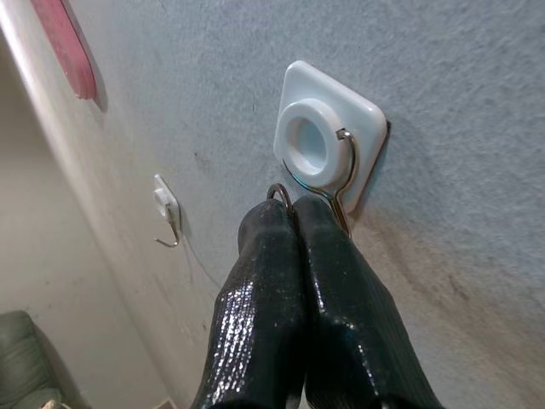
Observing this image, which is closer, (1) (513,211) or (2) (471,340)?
(1) (513,211)

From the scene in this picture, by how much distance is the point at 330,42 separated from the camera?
9.7cm

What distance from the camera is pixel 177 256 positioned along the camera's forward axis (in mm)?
353

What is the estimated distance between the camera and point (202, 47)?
153 mm

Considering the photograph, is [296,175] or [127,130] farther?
[127,130]

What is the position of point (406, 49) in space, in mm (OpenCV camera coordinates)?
(32, -35, 80)

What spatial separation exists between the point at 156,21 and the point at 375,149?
0.497ft

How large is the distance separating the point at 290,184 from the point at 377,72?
6.0 cm

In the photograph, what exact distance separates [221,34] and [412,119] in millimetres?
88

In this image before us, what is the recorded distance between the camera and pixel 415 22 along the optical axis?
0.08 meters

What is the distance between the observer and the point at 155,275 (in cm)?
52.8

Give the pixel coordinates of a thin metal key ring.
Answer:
(283, 194)

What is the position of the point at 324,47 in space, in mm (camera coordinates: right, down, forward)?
(15, -44, 100)

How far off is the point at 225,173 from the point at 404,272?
0.355 feet

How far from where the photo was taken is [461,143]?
0.260 feet

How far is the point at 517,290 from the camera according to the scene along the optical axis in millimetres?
82

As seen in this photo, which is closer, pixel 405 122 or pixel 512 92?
pixel 512 92

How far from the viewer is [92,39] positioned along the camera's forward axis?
304mm
